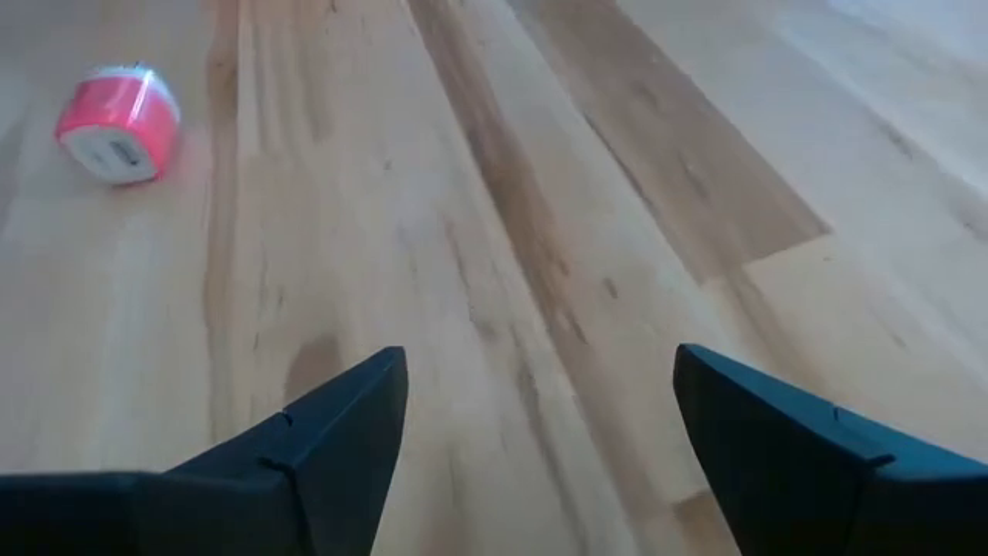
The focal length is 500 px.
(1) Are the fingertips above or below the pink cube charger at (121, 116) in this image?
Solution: Below.
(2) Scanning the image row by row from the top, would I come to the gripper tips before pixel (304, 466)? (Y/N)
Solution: Y.
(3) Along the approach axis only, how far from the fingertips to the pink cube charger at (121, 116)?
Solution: Roughly 9.3 centimetres.
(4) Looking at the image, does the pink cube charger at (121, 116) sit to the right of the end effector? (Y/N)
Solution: N.
